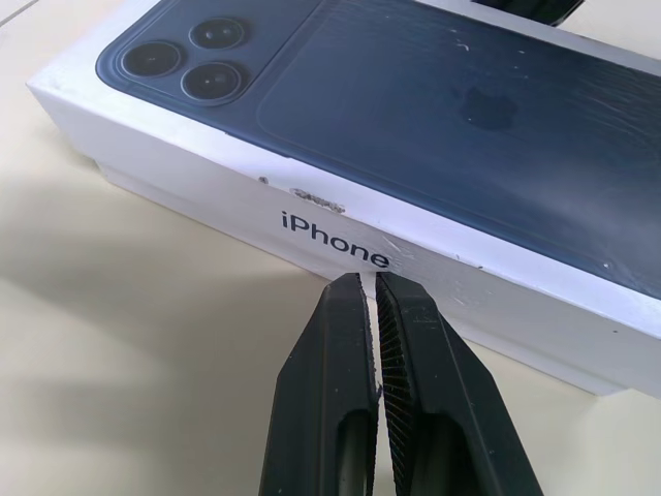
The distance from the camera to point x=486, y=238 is 8.6 cm.
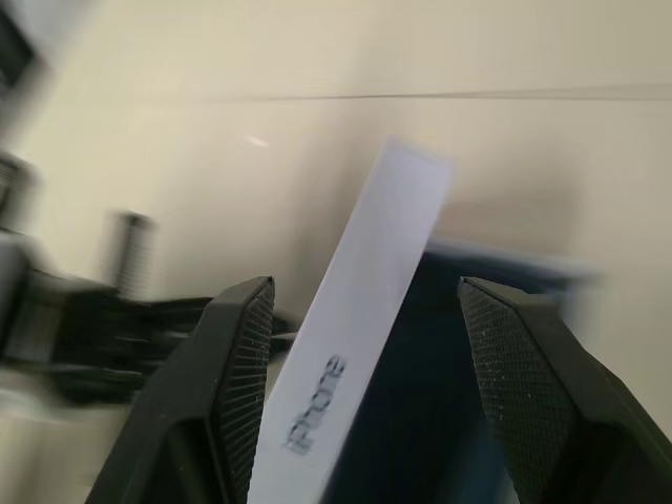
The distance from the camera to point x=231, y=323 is 7.2 cm.
